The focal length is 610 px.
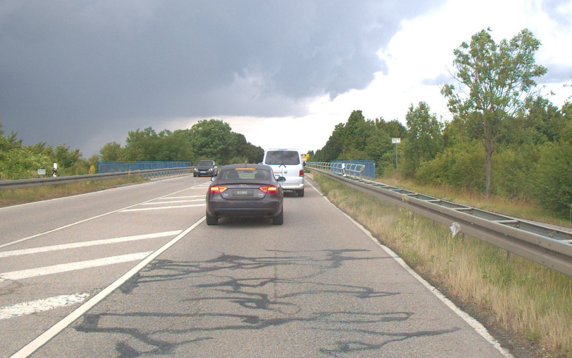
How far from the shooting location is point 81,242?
11.6 metres

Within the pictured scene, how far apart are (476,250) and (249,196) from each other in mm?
6170

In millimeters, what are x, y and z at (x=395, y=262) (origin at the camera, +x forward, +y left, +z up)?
(9341, -1668, -1205)

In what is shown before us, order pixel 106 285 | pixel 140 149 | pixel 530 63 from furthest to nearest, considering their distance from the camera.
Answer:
pixel 140 149 > pixel 530 63 > pixel 106 285

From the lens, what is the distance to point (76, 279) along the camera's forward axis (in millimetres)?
8090

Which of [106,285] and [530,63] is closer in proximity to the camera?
[106,285]

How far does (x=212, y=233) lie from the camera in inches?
516

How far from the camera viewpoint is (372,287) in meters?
7.68

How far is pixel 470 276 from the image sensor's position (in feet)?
23.9

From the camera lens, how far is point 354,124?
7804 centimetres

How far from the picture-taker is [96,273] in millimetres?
8425

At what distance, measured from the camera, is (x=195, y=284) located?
780cm

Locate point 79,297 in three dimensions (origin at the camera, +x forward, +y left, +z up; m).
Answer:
(7.01, 2.32, -1.27)

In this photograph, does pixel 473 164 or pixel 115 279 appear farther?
pixel 473 164

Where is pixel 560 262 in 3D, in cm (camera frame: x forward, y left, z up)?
(596, -268, -77)

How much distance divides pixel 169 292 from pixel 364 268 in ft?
9.50

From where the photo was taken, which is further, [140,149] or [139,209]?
[140,149]

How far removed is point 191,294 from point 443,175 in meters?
26.2

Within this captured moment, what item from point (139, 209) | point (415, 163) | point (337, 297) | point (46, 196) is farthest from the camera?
point (415, 163)

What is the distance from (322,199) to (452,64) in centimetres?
719

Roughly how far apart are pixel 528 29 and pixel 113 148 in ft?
177

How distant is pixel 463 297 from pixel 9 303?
16.2ft

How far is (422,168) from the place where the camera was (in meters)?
33.0
